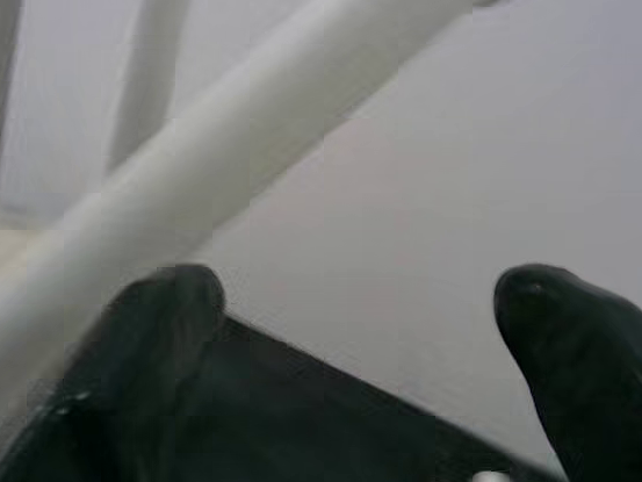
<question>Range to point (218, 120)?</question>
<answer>approximately 9.7 cm</answer>
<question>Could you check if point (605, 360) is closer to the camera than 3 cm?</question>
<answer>no</answer>
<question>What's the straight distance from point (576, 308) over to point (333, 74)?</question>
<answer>approximately 6.6 cm</answer>
